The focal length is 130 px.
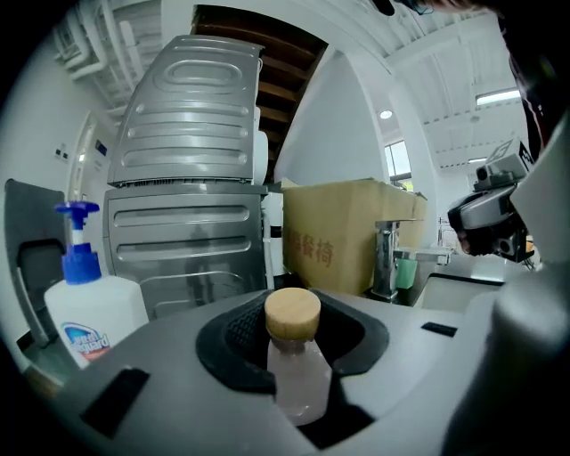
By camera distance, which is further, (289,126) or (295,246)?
(289,126)

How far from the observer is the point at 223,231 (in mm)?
368

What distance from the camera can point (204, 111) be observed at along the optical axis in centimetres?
31.3

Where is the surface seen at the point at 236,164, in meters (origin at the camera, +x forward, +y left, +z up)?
(0.383, 0.155, 0.194)

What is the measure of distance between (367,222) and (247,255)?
360 mm

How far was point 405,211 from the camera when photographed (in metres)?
0.346

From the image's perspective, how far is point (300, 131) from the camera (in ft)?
4.844

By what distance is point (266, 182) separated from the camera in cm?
215.5

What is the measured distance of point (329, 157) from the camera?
1.127 m

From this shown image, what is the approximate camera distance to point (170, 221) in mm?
298

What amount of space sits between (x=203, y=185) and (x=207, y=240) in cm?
15.8

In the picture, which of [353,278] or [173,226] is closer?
[173,226]

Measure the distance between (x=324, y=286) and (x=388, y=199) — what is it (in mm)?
352

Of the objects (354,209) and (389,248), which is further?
(354,209)

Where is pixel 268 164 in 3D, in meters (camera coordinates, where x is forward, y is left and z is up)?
(1.906, 0.269, 0.936)

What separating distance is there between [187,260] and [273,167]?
197.9 centimetres

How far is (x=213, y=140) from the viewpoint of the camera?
0.341 m
